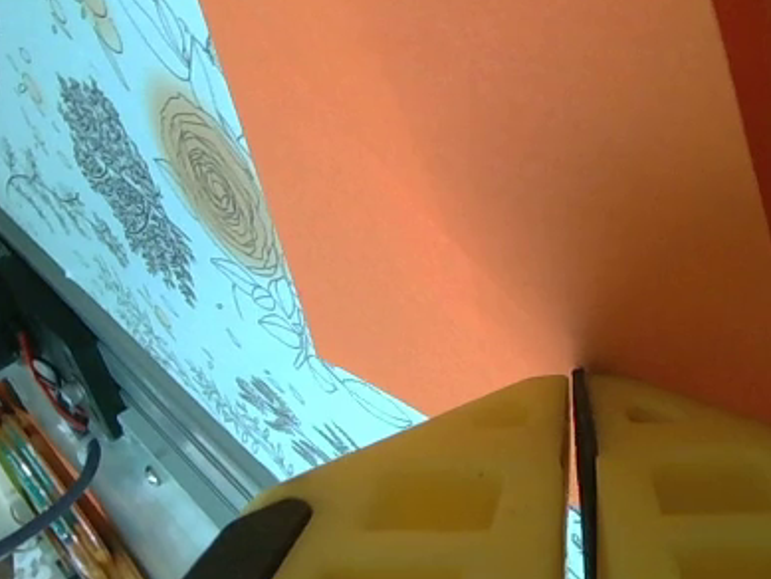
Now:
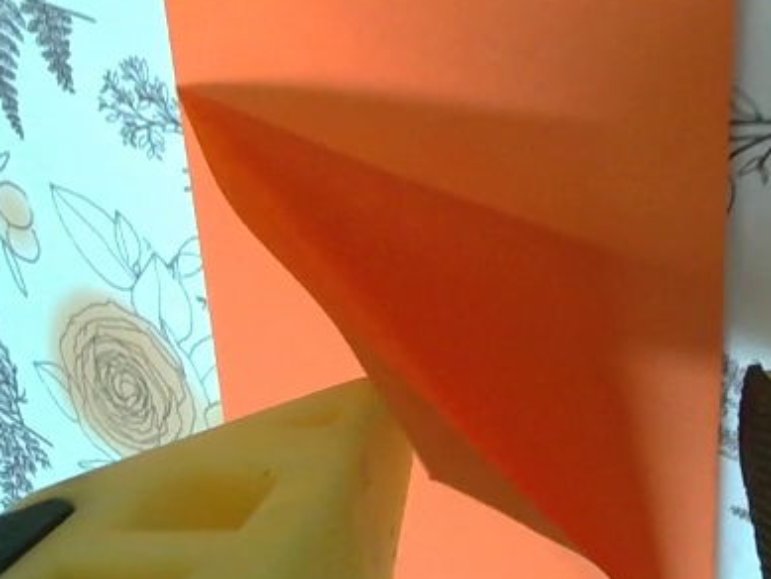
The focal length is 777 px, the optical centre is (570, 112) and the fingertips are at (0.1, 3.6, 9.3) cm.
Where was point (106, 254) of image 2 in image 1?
[161, 41]
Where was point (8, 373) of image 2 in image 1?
[144, 169]
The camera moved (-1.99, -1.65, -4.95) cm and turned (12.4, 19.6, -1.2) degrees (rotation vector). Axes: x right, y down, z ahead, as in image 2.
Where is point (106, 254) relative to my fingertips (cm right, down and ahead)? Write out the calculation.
Match in image 1: (161, 41)
Lens distortion: small
Without the rotation = (161, 41) rotated by (-12.4, -19.6, 1.2) degrees = (-276, 201)
Disparity in x = -276 - 106 = -382 px
Pixels from centre = -276 - 570 = -846 px
Depth = (focal length * move right - pixels from centre * move ahead) / disparity = (777 * (-1.99) - (-846) * (-4.95)) / (-382) = (-1546.23 - 4187.7) / (-382) = -5733.93 / (-382) = 15.0 cm
Right of the camera ≈ -9.1 cm
Down from the camera ≈ 2.8 cm
From the fingertips = (right, down, depth) - fingertips = (-9.1, 2.8, 15.0) - (0.1, 3.6, 9.3) = (-9.2, -0.8, 5.7) cm
Is that point where the fingertips would close? no
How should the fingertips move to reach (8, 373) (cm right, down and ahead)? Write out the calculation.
Match in image 1: (144, 169)
Lens distortion: small
Without the rotation = (144, 169) rotated by (-12.4, -19.6, 1.2) degrees = (-345, 378)
Disparity in x = -345 - 8 = -353 px
Pixels from centre = -345 - 570 = -915 px
Depth = (focal length * move right - pixels from centre * move ahead) / disparity = (777 * (-1.99) - (-915) * (-4.95)) / (-353) = (-1546.23 - 4529.25) / (-353) = -6075.48 / (-353) = 17.2 cm
Right of the camera ≈ -12.6 cm
Down from the camera ≈ 5.9 cm
From the fingertips = (right, down, depth) - fingertips = (-12.6, 5.9, 17.2) - (0.1, 3.6, 9.3) = (-12.7, 2.3, 7.9) cm
Is that point where the fingertips would close? no
